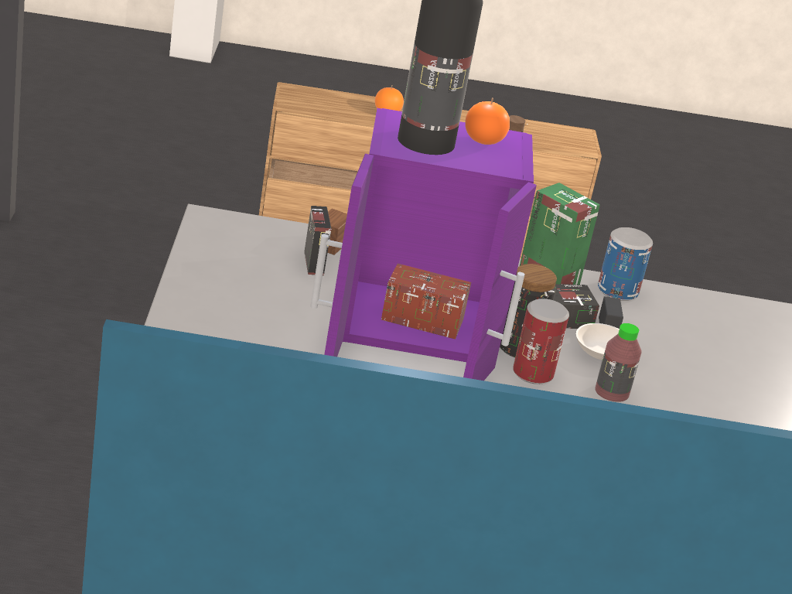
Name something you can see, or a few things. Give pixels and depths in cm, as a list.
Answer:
- bottle (619,364): 248.2 cm
- box (313,237): 266.6 cm

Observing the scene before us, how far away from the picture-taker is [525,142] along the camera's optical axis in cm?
249.6

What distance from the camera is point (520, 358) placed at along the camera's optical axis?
98.92 inches

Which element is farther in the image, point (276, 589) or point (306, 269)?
point (306, 269)

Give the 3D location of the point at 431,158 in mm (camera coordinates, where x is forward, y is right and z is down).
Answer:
(2395, 54, -207)

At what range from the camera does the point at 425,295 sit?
2.543 metres

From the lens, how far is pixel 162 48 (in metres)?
5.736

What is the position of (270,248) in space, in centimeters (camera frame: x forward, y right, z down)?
(275.8, -21.6, -8.3)

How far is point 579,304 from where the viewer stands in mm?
2667

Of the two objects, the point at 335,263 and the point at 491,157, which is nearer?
the point at 491,157

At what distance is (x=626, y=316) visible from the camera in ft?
9.031

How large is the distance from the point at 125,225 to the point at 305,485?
250.0 centimetres

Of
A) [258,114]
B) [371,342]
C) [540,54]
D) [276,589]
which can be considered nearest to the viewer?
[276,589]

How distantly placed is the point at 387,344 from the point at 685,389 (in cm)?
48.5

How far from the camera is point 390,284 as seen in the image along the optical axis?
2.548m

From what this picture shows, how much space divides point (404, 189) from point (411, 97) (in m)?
0.242

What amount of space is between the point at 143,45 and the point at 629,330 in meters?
3.621

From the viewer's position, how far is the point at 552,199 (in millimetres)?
2681
